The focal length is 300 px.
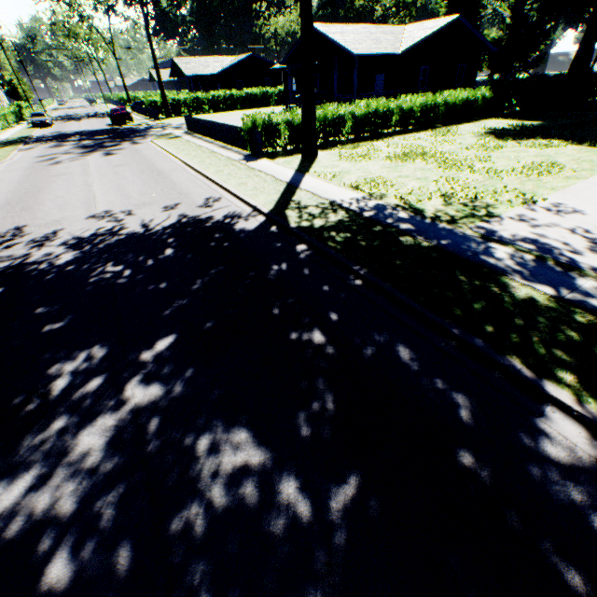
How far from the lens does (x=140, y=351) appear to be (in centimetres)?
470

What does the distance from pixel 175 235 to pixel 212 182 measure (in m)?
5.36

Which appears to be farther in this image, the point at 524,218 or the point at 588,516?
the point at 524,218

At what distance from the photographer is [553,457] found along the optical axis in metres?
3.13

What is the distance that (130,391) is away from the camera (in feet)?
13.4

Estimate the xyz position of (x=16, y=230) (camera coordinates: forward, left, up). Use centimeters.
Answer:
(920, 870, 209)

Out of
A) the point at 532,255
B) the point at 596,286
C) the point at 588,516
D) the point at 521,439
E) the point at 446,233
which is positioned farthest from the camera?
the point at 446,233

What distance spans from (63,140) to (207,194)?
24949 millimetres

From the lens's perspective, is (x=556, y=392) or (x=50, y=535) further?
(x=556, y=392)

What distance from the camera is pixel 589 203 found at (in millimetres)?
8523

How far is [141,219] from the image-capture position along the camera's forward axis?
941 centimetres

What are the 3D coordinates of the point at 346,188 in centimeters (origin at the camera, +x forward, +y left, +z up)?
(1052, -169, 386)

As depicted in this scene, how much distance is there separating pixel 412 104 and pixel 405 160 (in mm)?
9592

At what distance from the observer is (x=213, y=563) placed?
2.57m

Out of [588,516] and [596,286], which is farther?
[596,286]

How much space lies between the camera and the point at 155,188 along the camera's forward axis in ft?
40.0

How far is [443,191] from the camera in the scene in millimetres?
10047

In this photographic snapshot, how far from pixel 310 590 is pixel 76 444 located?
3.00 meters

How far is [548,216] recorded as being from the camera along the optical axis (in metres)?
7.95

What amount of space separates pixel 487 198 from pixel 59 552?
463 inches

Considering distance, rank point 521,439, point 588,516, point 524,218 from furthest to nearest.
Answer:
1. point 524,218
2. point 521,439
3. point 588,516

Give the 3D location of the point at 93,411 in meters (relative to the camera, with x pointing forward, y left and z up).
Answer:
(3.86, 2.64, -1.46)

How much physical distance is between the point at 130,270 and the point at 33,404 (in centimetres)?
347
